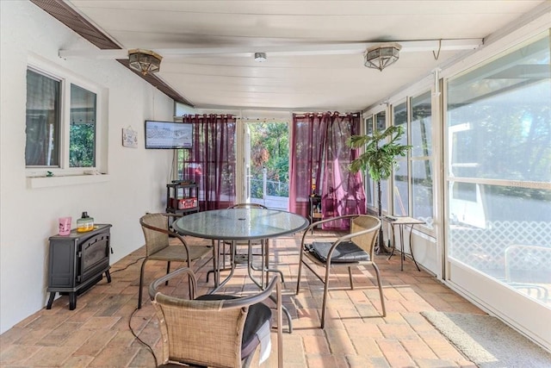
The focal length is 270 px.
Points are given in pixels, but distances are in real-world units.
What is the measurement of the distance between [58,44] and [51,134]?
0.79 meters

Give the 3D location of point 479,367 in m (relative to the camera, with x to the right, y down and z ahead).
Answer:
(1.21, 1.09, 1.58)

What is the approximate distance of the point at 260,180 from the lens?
18.6 ft

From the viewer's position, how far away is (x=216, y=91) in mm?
4062

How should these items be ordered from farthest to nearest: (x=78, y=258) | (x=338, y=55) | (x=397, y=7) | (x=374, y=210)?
1. (x=374, y=210)
2. (x=338, y=55)
3. (x=78, y=258)
4. (x=397, y=7)

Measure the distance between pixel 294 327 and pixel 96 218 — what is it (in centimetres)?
239

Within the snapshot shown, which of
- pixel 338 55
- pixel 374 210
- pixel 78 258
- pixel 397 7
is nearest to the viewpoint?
pixel 397 7

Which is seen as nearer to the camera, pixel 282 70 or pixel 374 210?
pixel 282 70

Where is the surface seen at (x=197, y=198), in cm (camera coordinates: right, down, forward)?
(-138, 26, 470)

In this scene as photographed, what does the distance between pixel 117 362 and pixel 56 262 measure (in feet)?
3.69

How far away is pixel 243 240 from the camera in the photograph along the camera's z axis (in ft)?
5.48

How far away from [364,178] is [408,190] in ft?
4.79

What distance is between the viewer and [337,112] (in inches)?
201

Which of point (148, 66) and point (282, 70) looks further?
point (282, 70)

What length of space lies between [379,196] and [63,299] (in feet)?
12.3

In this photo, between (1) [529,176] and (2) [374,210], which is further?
(2) [374,210]

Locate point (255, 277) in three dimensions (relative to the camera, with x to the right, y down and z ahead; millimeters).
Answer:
(-225, 1032, 2953)

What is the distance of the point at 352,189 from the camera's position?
16.6 ft

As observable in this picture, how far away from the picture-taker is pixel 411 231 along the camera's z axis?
3408 mm

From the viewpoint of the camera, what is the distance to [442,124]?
285 cm

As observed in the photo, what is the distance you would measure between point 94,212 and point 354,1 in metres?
3.12

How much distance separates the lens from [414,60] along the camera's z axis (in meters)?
2.83

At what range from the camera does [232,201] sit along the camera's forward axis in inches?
199
